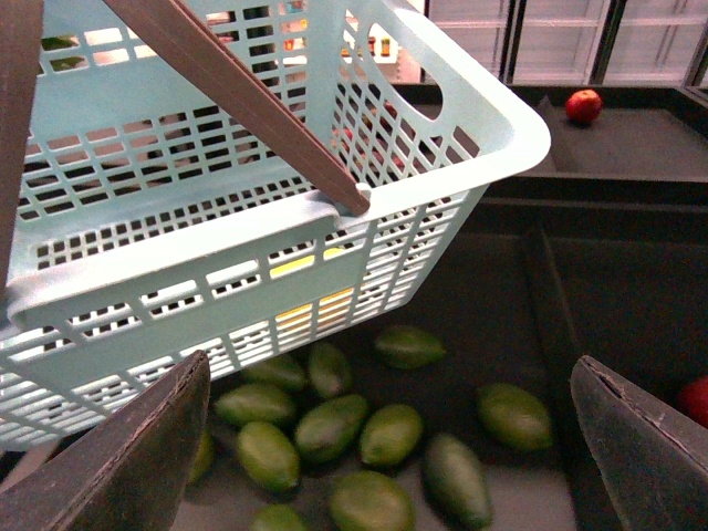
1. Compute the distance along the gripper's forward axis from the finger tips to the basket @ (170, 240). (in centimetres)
7.2 cm
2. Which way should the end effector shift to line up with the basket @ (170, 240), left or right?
Left
